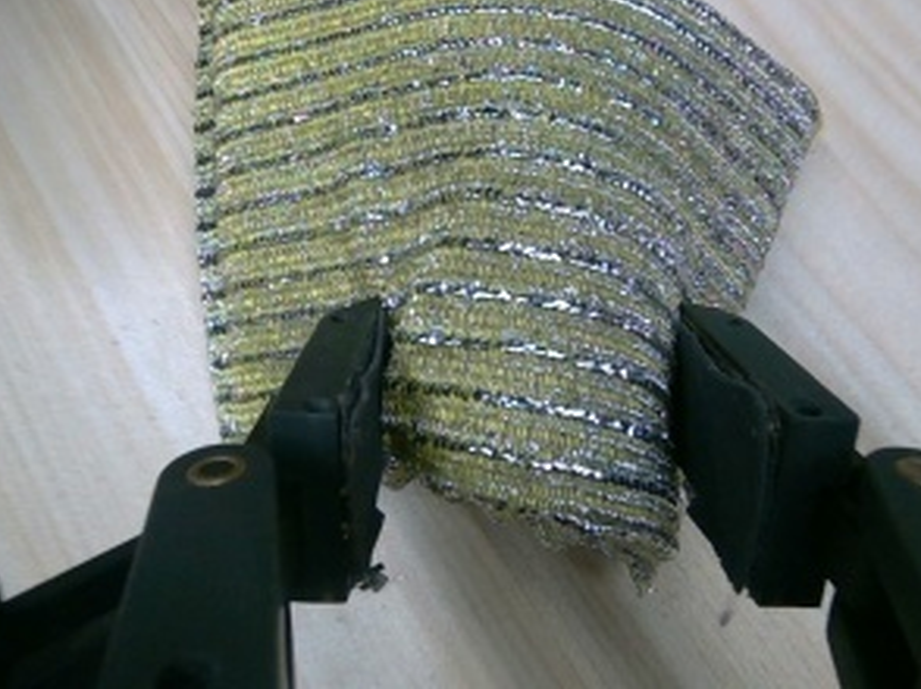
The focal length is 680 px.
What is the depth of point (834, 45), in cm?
14.4
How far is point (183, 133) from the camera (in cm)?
15.1
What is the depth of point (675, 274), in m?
0.094
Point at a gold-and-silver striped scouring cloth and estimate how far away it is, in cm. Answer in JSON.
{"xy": [505, 136], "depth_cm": 9.4}
